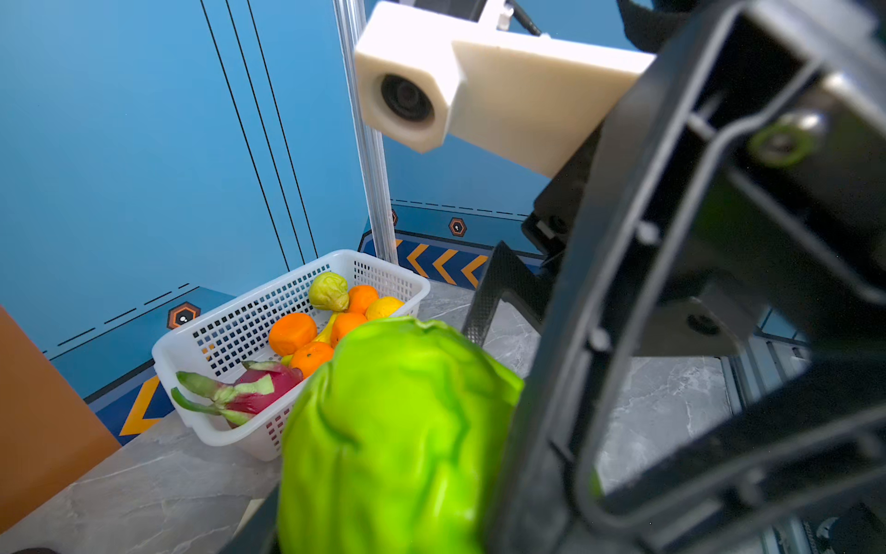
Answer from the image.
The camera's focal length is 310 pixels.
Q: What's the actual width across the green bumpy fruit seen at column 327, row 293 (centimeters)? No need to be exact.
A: Approximately 7 centimeters.
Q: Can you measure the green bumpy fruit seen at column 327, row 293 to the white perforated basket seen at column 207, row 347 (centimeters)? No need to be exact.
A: Approximately 20 centimeters.
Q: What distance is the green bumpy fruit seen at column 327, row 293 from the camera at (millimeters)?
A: Approximately 570 millimeters.
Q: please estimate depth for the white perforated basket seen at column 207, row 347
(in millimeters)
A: Approximately 493 millimeters.
